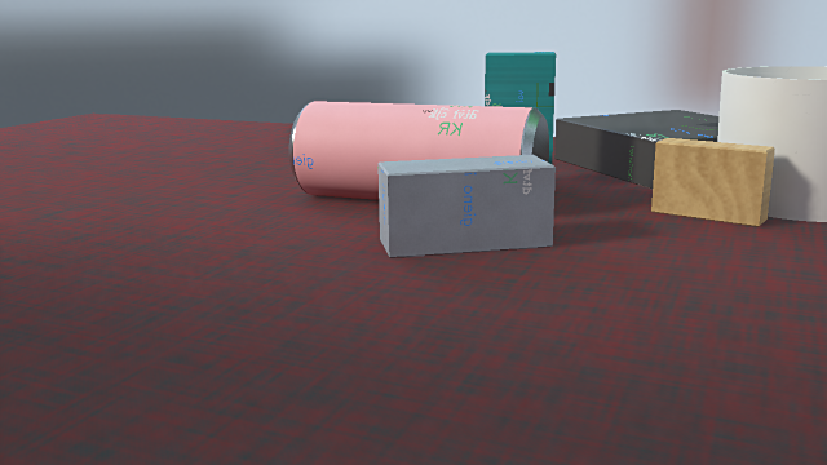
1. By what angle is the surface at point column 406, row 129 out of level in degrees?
52
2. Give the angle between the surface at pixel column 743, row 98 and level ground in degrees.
89
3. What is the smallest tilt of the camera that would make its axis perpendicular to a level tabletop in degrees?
74
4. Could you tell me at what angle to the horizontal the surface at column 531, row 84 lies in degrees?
90
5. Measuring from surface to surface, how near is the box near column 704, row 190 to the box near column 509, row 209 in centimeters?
7.3
